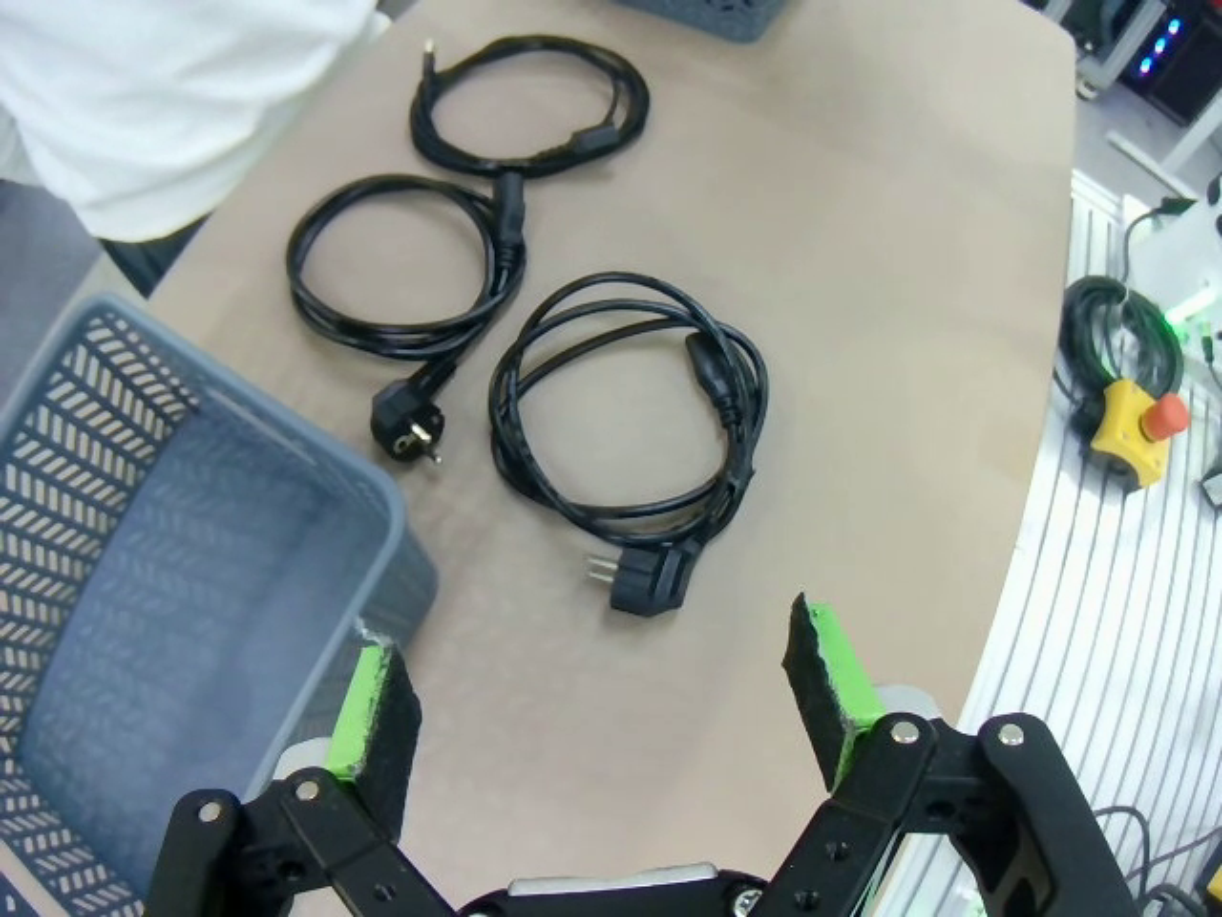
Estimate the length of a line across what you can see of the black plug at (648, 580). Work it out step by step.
Real size ~ 3.4 cm
Endpoints: (643, 548), (654, 616)
Size in the image = sqrt((654 - 643)**2 + (616 - 548)**2) = 69 px
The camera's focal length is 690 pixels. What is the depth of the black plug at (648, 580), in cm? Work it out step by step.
Depth = focal length * real size / size in the image = 690 * 3.4 / 69 = 34.0 cm
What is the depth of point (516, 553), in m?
0.370
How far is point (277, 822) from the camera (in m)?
0.088
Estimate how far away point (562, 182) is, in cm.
44.7
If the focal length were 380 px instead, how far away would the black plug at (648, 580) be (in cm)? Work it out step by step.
Depth = focal length * real size / size in the image = 380 * 3.4 / 69 = 18.7 cm
